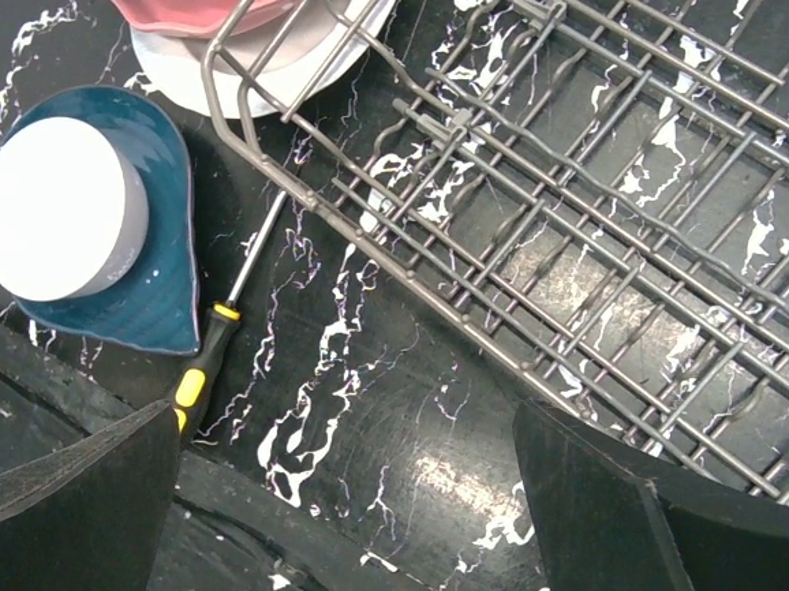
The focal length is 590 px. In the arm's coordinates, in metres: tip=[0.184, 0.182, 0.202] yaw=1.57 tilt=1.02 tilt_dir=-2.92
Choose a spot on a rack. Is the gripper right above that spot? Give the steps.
Rack: at (617, 191)
Where the gripper would land: (464, 402)
Offset right in the image ≈ 0.083 m
Offset up in the image ≈ 0.106 m
Image right, in the arm's axes = (cos(yaw), sin(yaw)) = (cos(1.57), sin(1.57)) = (0.001, 1.000)
Image up, in the arm's axes = (-sin(yaw), cos(yaw)) = (-1.000, 0.001)
Move = offset right × image right + offset up × image up = 0.083 × (0.001, 1.000) + 0.106 × (-1.000, 0.001) = (-0.106, 0.083) m
Target = tip + move = (0.184, 0.182) + (-0.106, 0.083) = (0.078, 0.265) m
Distance to move = √((-0.106)² + 0.083²) = 0.135 m
Lined up (within 0.02 m)? 0.135 ≥ 0.02, so no
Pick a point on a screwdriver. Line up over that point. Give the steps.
Screwdriver: at (191, 395)
Where the gripper would land: (464, 402)
Offset right in the image ≈ -0.158 m
Offset up in the image ≈ 0.005 m
Image right, in the arm's axes = (cos(yaw), sin(yaw)) = (cos(1.57), sin(1.57)) = (0.001, 1.000)
Image up, in the arm's axes = (-sin(yaw), cos(yaw)) = (-1.000, 0.001)
Move = offset right × image right + offset up × image up = -0.158 × (0.001, 1.000) + 0.005 × (-1.000, 0.001) = (-0.005, -0.158) m
Target = tip + move = (0.184, 0.182) + (-0.005, -0.158) = (0.179, 0.024) m
Distance to move = √((-0.005)² + (-0.158)²) = 0.158 m
Lined up before the move (within 0.02 m)? 0.158 ≥ 0.02, so no
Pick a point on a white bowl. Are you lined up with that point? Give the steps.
White bowl: at (63, 214)
Where the gripper would land: (464, 402)
Offset right in the image ≈ -0.223 m
Offset up in the image ≈ 0.111 m
Image right, in the arm's axes = (cos(yaw), sin(yaw)) = (cos(1.57), sin(1.57)) = (0.001, 1.000)
Image up, in the arm's axes = (-sin(yaw), cos(yaw)) = (-1.000, 0.001)
Move = offset right × image right + offset up × image up = -0.223 × (0.001, 1.000) + 0.111 × (-1.000, 0.001) = (-0.111, -0.223) m
Target = tip + move = (0.184, 0.182) + (-0.111, -0.223) = (0.073, -0.041) m
Distance to move = √((-0.111)² + (-0.223)²) = 0.249 m
Lined up (within 0.02 m)? 0.249 ≥ 0.02, so no
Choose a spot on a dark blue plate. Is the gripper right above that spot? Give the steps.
Dark blue plate: at (139, 314)
Where the gripper would land: (464, 402)
Offset right in the image ≈ -0.200 m
Offset up in the image ≈ 0.056 m
Image right, in the arm's axes = (cos(yaw), sin(yaw)) = (cos(1.57), sin(1.57)) = (0.001, 1.000)
Image up, in the arm's axes = (-sin(yaw), cos(yaw)) = (-1.000, 0.001)
Move = offset right × image right + offset up × image up = -0.200 × (0.001, 1.000) + 0.056 × (-1.000, 0.001) = (-0.056, -0.200) m
Target = tip + move = (0.184, 0.182) + (-0.056, -0.200) = (0.128, -0.018) m
Distance to move = √((-0.056)² + (-0.200)²) = 0.208 m
Lined up (within 0.02 m)? 0.208 ≥ 0.02, so no
